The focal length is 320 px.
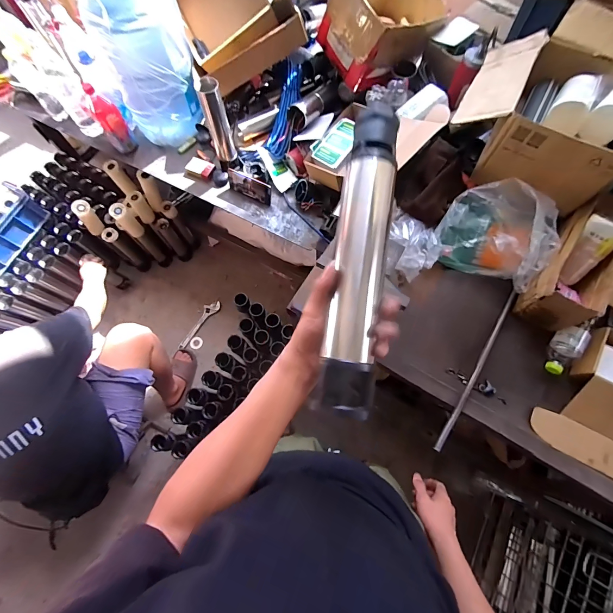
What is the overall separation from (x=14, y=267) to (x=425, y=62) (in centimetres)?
180.6

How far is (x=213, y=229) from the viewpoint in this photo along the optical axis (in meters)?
1.684

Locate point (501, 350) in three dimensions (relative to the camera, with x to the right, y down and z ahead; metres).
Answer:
(0.485, 0.110, 0.784)

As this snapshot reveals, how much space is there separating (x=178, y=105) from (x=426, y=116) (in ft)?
2.666

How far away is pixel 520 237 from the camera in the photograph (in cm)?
72.9

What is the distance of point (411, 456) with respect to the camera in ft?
4.152

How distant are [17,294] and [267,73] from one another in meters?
1.390

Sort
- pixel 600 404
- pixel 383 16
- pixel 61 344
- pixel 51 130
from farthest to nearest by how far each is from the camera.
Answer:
1. pixel 51 130
2. pixel 383 16
3. pixel 61 344
4. pixel 600 404

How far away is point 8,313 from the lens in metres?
1.367

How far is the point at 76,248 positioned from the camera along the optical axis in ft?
4.771

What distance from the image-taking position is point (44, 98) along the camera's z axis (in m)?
1.181

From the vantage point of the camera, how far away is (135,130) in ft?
3.893

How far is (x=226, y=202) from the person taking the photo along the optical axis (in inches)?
42.94

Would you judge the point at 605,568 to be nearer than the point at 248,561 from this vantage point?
No

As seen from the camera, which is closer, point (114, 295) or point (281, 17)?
point (281, 17)

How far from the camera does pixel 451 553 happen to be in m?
0.515

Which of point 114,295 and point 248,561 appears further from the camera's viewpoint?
point 114,295

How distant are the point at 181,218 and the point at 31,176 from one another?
716 mm

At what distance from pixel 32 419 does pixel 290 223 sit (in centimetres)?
89.9

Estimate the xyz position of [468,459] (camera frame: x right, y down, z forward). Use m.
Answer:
(0.681, 0.642, 1.328)

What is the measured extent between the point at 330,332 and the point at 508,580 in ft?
4.034

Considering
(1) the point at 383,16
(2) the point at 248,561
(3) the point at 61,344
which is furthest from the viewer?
(1) the point at 383,16

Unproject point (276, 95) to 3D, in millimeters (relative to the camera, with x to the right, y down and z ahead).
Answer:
(-109, -763, 1146)
